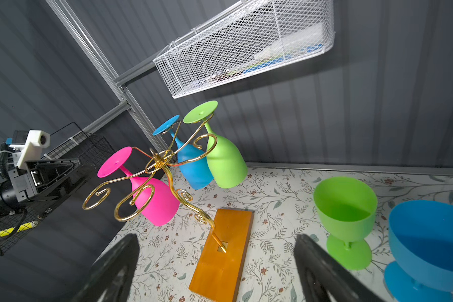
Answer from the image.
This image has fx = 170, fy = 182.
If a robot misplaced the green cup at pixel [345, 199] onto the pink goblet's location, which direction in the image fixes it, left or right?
right
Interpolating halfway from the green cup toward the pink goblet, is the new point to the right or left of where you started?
left
